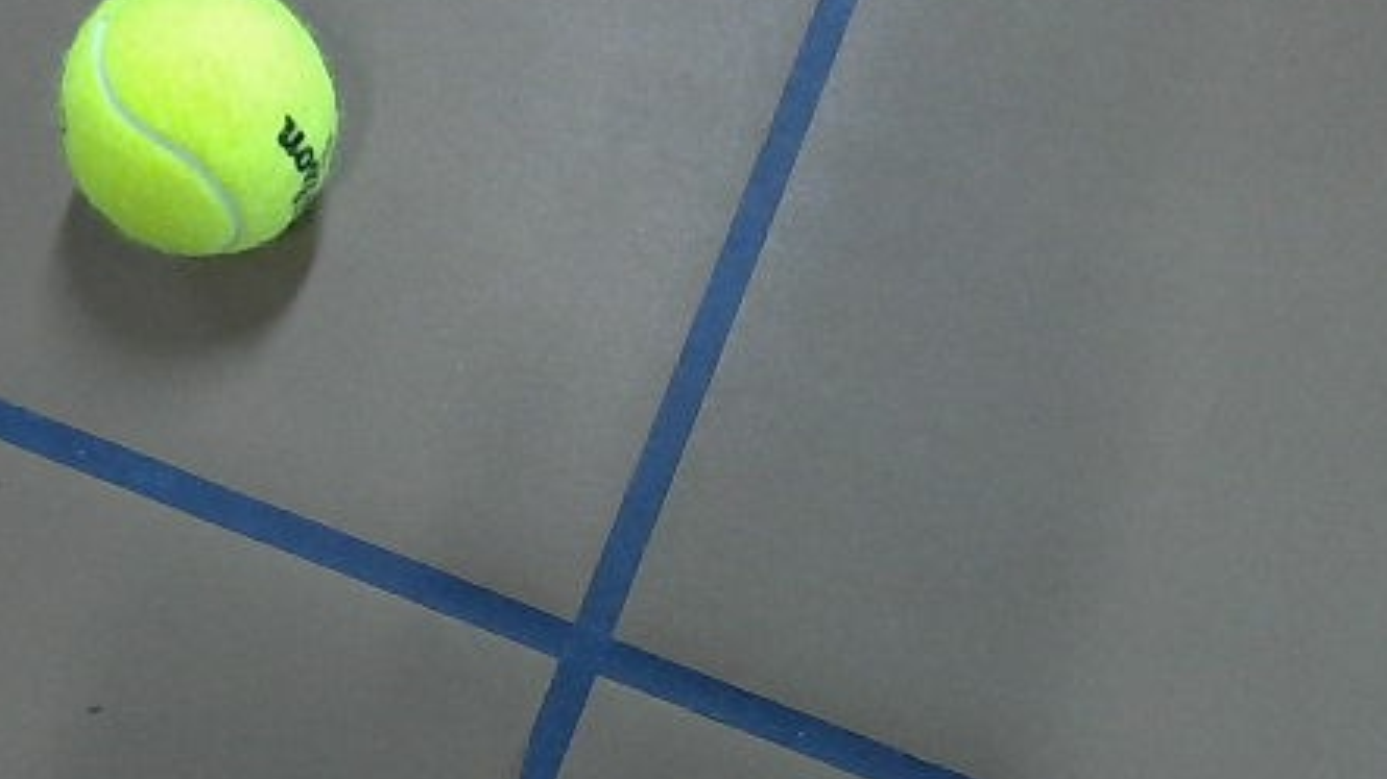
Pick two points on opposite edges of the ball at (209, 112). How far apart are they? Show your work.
True span ~ 6.4 cm
Opposite edges: (61, 112), (336, 112)
Apparent span = 336 - 61 = 275 px
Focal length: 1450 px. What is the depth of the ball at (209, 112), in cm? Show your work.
Depth = focal length * true span / apparent span = 1450 * 6.4 / 275 = 33.7 cm
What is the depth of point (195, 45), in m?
0.33
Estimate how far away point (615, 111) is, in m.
0.40
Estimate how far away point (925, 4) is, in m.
0.41
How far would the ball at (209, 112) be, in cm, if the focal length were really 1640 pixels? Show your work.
Depth = focal length * true span / apparent span = 1640 * 6.4 / 275 = 38.2 cm
